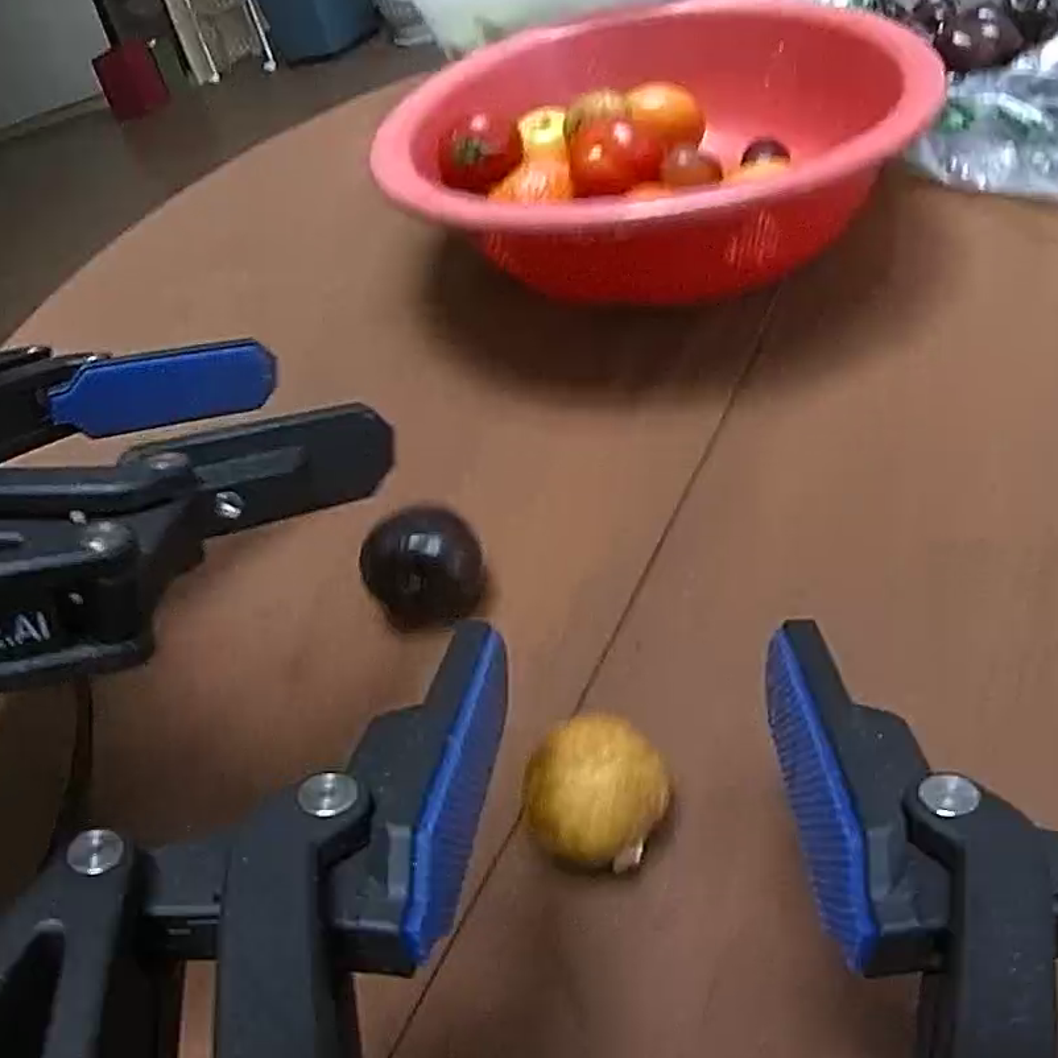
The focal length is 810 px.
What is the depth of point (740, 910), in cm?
12.9
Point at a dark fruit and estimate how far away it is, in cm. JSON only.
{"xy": [421, 561], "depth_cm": 17.3}
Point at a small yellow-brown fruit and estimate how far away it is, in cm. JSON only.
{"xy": [598, 781], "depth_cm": 13.2}
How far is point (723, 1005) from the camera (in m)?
0.116
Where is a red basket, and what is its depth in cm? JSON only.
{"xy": [839, 85], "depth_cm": 28.3}
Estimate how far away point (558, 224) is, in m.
0.191
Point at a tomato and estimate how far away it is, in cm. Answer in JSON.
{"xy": [664, 96], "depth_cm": 29.5}
